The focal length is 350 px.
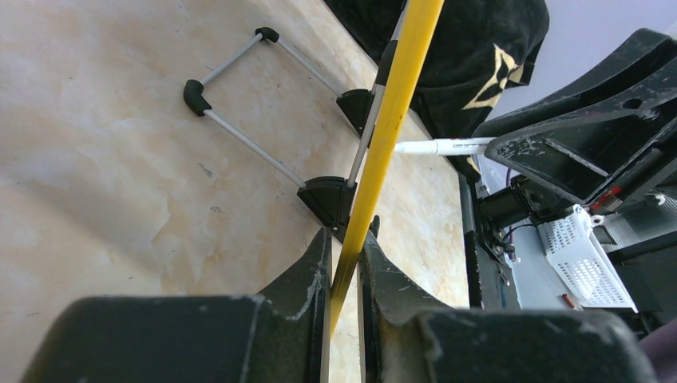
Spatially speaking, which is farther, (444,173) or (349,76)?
(444,173)

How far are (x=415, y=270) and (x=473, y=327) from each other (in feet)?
1.052

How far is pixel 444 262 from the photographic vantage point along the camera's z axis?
40.2 cm

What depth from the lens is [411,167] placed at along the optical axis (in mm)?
468

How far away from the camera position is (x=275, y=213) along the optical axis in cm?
23.0

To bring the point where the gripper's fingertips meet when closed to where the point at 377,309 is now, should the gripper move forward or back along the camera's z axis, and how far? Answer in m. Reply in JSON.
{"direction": "back", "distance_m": 0.081}

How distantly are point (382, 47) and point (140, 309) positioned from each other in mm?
588

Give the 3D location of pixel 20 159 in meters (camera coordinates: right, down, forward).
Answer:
(-0.128, -0.013, 0.135)

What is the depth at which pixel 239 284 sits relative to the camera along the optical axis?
18.4 cm

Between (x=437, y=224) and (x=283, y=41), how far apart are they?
0.283m

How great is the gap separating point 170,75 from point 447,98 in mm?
460

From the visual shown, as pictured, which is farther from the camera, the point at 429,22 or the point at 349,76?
the point at 349,76

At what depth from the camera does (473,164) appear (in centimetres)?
64.5

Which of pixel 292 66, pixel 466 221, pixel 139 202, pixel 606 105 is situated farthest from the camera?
pixel 466 221

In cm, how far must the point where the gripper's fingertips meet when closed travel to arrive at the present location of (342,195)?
9.5

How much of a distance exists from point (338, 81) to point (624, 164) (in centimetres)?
30.0

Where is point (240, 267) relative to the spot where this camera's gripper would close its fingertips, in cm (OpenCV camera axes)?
(-5.7, 2.3, 4.0)

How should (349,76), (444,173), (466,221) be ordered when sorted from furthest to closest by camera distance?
1. (444,173)
2. (466,221)
3. (349,76)

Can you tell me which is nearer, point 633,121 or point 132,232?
point 132,232

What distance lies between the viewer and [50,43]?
167mm

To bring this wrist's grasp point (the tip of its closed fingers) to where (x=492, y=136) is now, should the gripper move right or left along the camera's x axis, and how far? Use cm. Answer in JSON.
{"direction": "right", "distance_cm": 9.2}

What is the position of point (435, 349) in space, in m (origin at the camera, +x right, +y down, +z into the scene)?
(0.009, 0.016, 0.035)

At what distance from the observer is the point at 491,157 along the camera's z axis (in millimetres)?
206

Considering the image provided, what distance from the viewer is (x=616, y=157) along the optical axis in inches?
8.09

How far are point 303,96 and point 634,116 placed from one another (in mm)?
253

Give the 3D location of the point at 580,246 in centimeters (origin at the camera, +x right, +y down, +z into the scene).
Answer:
(58.7, 13.6, 85.0)

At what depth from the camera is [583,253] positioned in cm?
85.4
